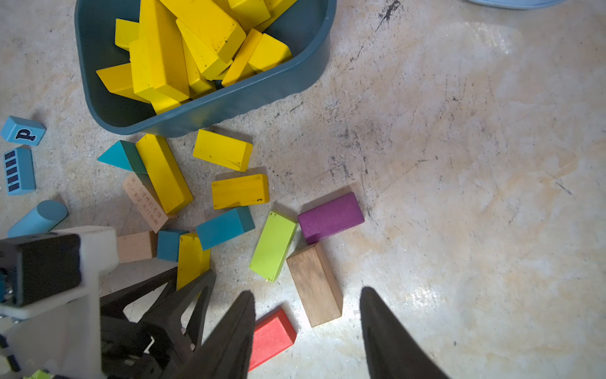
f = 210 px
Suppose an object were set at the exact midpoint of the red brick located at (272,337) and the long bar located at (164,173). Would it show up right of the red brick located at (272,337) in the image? no
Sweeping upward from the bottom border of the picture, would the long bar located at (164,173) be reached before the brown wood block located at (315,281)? no
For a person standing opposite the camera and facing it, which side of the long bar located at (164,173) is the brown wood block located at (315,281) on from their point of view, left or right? left
